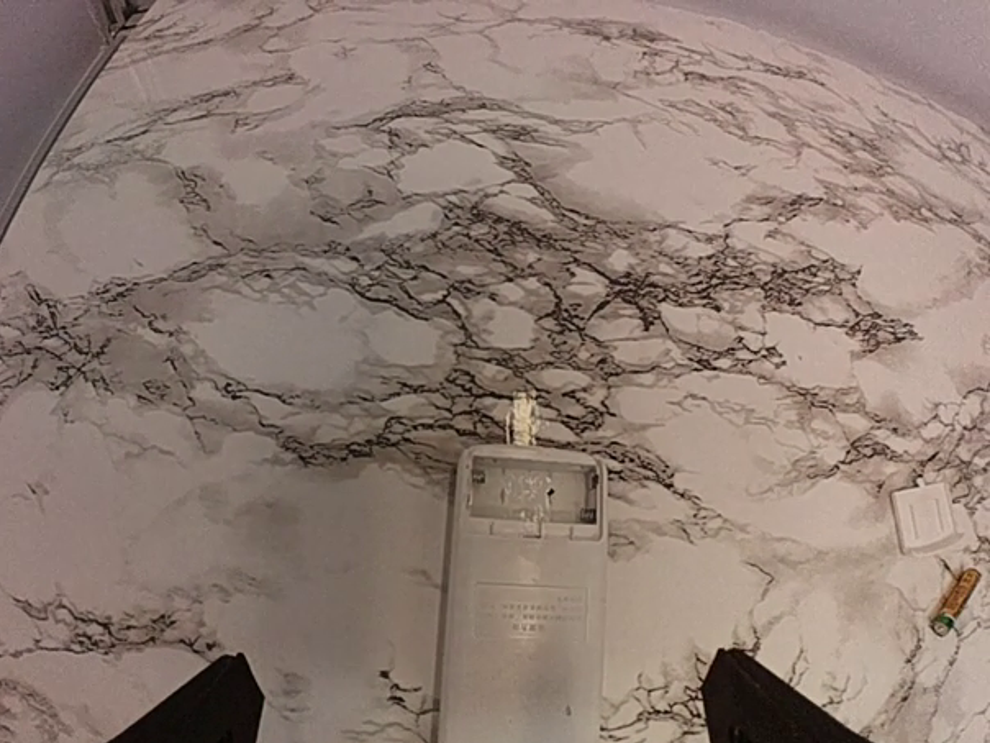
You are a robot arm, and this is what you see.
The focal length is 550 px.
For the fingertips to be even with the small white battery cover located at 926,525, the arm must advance 4.2 inches.
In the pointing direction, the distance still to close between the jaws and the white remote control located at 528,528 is 3.6 inches.
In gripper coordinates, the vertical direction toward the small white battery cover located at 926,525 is down.
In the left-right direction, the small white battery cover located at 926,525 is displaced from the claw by 8.9 inches right.
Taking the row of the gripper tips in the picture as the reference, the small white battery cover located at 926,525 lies above it.
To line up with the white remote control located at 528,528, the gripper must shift right.
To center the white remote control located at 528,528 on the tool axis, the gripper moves 0.7 inches right and 1.1 inches down.
